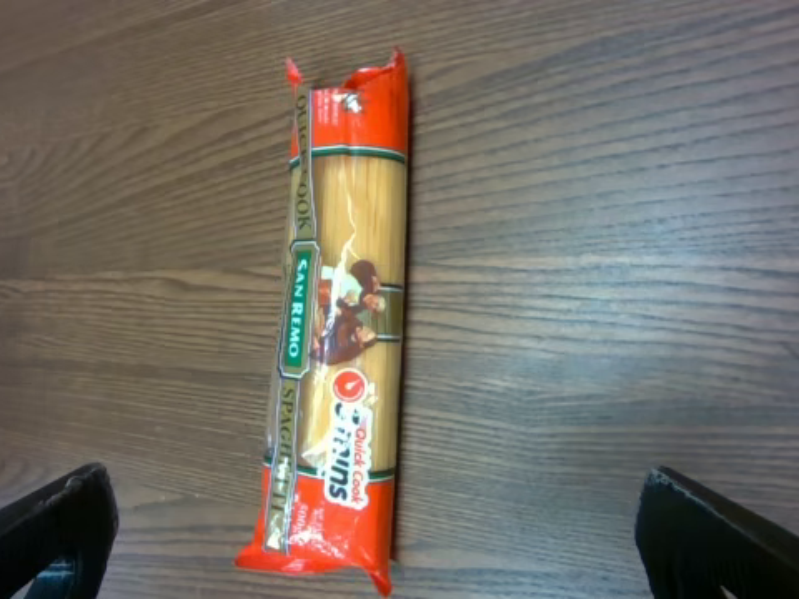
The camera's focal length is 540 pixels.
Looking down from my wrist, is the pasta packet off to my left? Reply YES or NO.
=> YES
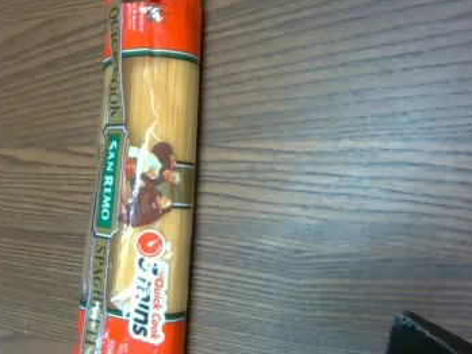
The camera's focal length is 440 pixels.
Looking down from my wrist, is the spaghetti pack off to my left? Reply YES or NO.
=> YES
